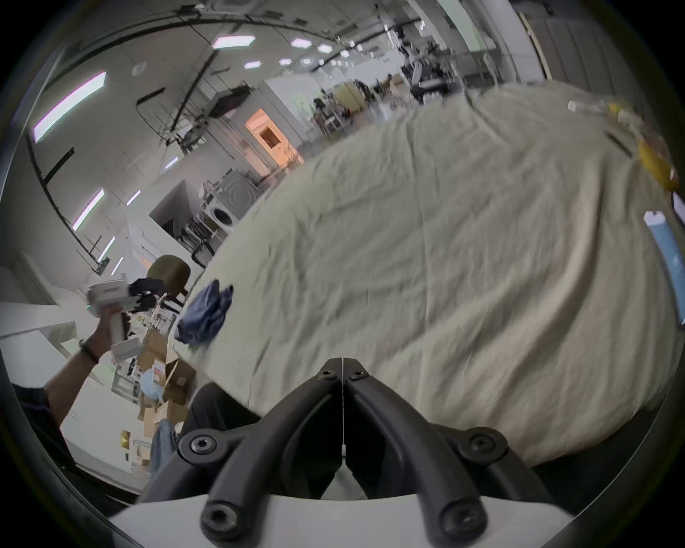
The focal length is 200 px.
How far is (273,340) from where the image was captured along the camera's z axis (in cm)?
28.0

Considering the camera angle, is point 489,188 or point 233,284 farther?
point 233,284

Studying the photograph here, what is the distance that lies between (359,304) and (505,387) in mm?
174

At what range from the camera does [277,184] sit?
114.2 centimetres

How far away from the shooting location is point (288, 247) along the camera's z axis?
439mm

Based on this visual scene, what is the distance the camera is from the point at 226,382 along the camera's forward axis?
283 mm

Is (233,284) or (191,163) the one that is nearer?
(233,284)

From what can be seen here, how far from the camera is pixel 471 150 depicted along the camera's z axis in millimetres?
286

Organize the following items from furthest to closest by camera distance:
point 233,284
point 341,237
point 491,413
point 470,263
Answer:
point 233,284
point 341,237
point 470,263
point 491,413

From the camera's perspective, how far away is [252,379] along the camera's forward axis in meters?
0.254

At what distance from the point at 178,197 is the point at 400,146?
26.802 feet

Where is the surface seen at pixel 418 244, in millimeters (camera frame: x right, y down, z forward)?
(94, -37, 238)

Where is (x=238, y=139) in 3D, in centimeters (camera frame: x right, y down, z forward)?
(-403.2, -520.8, 602.2)

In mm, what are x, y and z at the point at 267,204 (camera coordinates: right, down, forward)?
(-362, -333, 898)

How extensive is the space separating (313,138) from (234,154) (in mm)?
3129

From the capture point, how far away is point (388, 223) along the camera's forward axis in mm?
293

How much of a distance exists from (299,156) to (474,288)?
658.1cm

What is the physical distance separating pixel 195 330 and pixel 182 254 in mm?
6548

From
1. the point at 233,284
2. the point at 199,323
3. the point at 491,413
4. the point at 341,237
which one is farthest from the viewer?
the point at 233,284

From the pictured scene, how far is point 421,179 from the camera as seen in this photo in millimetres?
315

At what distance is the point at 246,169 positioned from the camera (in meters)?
6.689

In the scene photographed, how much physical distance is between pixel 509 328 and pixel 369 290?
15.7 centimetres

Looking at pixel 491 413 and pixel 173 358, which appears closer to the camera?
pixel 491 413
